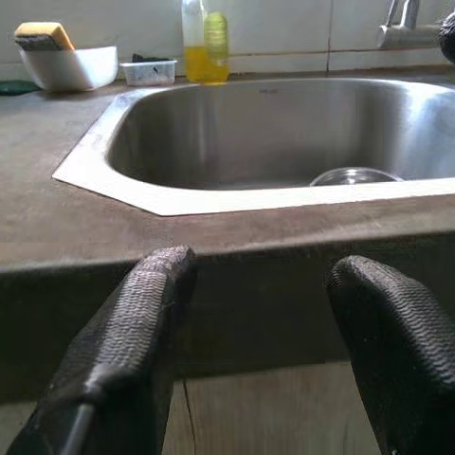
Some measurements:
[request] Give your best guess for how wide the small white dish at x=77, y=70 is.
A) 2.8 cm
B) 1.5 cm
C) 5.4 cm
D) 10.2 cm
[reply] C) 5.4 cm
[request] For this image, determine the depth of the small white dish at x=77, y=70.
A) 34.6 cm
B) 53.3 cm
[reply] B) 53.3 cm
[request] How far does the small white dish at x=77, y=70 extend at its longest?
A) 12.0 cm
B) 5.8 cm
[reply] A) 12.0 cm
